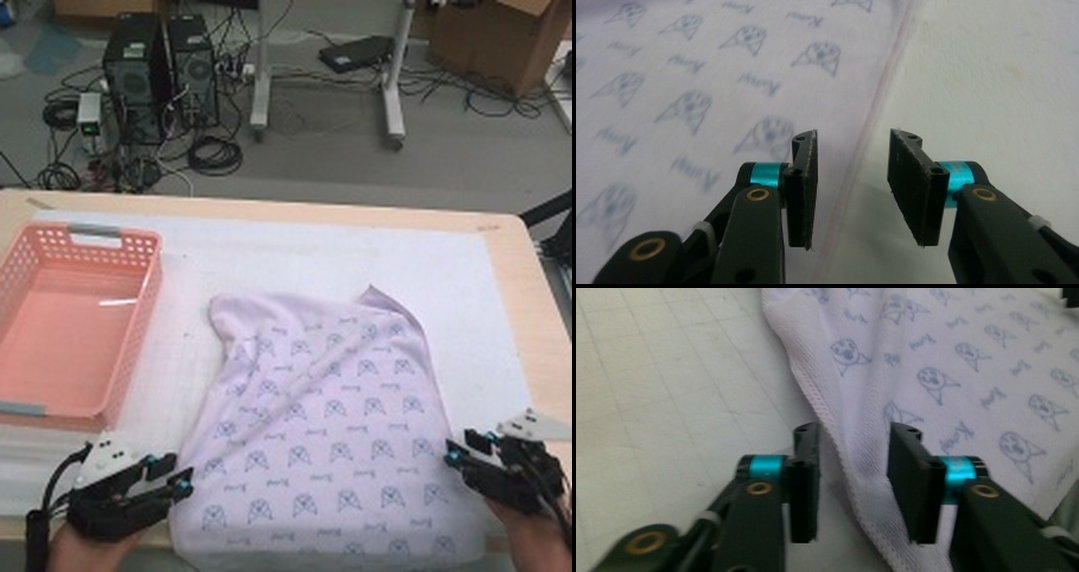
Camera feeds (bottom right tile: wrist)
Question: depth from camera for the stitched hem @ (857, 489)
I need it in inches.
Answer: 3.8 in

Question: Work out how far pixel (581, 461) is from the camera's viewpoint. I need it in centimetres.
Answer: 9.7 cm

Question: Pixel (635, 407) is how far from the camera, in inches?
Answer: 4.5 in

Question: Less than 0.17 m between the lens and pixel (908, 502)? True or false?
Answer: true

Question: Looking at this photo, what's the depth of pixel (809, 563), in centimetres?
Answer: 9.5 cm

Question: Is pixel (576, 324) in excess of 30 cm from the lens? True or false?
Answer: false

